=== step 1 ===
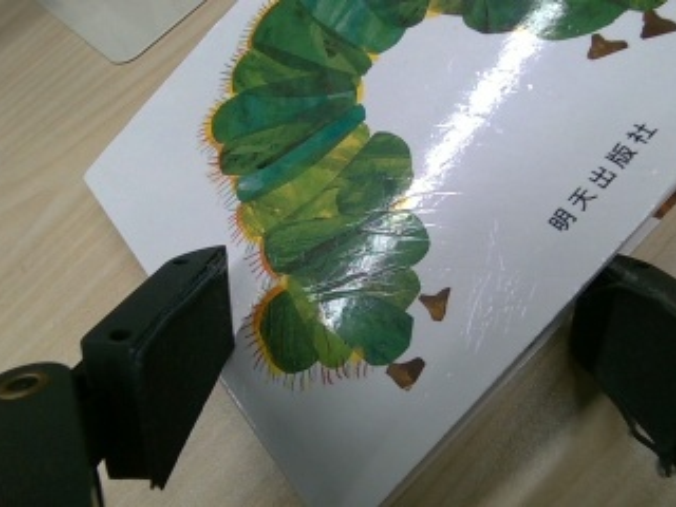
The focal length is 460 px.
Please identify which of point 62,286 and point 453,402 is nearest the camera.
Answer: point 453,402
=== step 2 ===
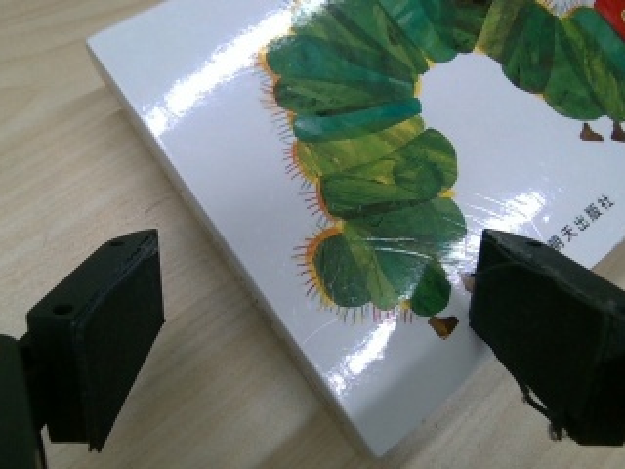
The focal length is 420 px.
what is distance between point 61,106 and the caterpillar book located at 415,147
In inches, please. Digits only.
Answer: 4.3
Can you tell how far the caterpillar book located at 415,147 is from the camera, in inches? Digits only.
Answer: 4.1
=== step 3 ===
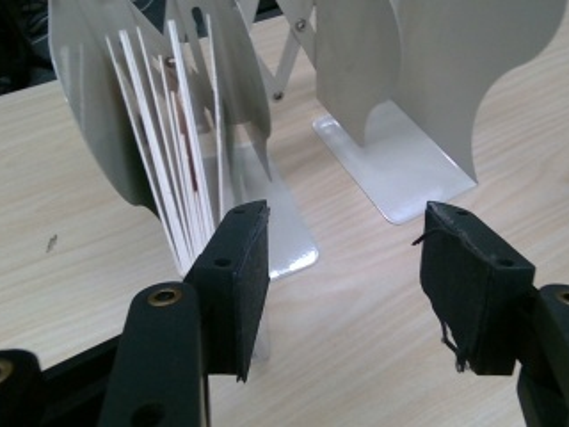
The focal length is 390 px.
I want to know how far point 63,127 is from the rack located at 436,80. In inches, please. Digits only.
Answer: 13.7
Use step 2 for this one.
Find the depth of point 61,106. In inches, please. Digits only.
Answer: 5.1
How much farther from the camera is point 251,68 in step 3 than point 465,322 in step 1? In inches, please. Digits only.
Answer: 4.8
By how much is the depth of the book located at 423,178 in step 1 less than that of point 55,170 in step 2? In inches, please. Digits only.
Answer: 1.1
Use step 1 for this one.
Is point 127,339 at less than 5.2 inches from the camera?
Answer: Yes.
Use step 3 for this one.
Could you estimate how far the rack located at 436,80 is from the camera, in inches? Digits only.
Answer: 11.8
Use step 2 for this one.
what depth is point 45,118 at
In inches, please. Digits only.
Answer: 5.0
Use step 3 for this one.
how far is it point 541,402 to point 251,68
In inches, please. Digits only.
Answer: 7.4
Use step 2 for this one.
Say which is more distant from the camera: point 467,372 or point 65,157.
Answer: point 65,157
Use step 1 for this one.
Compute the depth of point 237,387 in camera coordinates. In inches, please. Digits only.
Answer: 3.8
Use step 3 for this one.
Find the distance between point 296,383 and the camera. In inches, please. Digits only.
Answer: 9.1
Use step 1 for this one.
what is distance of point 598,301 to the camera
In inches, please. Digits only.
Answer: 3.1
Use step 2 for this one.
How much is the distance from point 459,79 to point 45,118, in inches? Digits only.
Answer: 4.9
